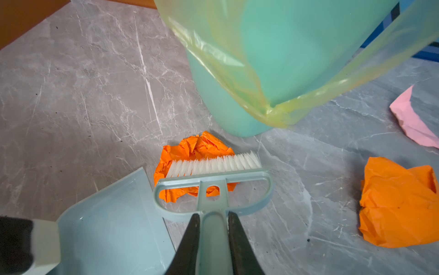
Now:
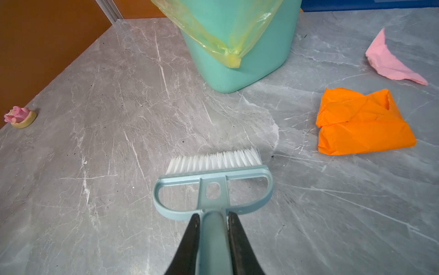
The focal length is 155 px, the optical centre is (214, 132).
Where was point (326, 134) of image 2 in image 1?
[372, 218]
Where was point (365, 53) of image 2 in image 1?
[390, 107]
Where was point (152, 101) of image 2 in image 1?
[137, 135]
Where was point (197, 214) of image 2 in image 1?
on the gripper
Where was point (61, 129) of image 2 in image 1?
out of view
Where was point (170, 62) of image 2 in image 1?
[160, 76]
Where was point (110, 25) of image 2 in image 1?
[68, 1]
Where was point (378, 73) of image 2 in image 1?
[407, 135]
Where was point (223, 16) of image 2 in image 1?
[285, 71]
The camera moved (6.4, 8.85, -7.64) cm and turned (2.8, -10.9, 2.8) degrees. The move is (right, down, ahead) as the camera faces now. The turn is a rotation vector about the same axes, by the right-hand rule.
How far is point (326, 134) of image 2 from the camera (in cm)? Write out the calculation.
In image 1: (372, 218)
Lens distortion: small, but non-square pixels can throw off triangulation
Depth ≈ 21.4 cm
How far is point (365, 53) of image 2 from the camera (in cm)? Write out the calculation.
In image 1: (390, 107)
Lens distortion: small, but non-square pixels can throw off triangulation
Depth ≈ 27.6 cm
